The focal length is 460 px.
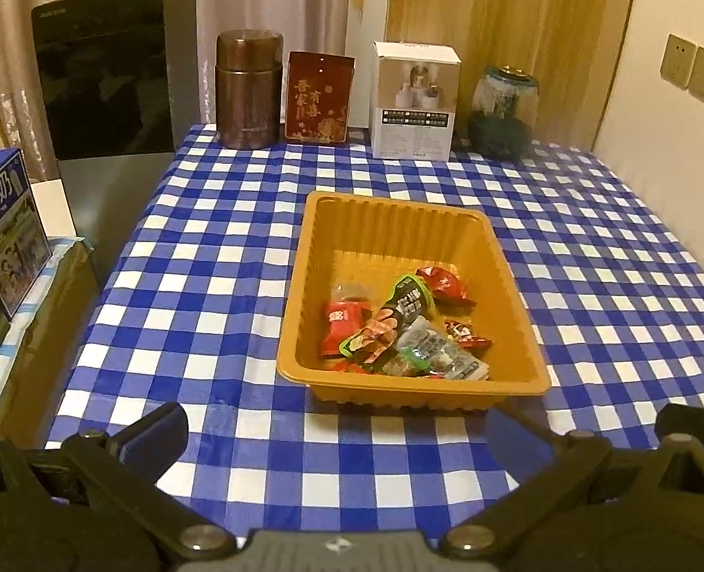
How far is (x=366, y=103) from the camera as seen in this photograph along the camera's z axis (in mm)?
831

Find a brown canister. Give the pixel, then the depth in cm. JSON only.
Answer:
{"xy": [250, 90], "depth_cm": 67.1}

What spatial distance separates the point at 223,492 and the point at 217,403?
0.268ft

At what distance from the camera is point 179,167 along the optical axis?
0.662 m

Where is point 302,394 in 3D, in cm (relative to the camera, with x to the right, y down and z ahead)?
(-4.2, 9.2, 37.8)

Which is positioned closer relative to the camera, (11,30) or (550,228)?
(550,228)

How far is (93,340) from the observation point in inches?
15.43

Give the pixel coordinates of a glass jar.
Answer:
(503, 111)

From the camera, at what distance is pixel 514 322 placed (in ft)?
1.284

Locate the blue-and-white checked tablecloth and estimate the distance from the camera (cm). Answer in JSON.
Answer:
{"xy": [228, 288], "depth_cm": 46.9}

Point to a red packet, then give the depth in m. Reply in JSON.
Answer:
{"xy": [319, 99], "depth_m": 0.706}

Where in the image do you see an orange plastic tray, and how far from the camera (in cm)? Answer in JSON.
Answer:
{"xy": [513, 301], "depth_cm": 40.7}

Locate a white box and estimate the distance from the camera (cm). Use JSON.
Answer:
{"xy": [414, 102], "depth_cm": 68.3}

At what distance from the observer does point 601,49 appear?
0.748 m

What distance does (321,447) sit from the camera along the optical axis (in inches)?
13.41

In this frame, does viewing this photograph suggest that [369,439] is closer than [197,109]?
Yes

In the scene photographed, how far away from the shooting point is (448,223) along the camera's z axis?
52.4 centimetres

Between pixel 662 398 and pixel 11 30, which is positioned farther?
pixel 11 30

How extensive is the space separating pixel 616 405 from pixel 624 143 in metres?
0.651

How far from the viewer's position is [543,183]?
2.427 ft

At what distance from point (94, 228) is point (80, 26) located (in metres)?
0.506

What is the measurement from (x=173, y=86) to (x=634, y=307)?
0.925 m

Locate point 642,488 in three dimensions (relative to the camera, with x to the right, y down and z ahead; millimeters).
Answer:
(53, 36, 65)
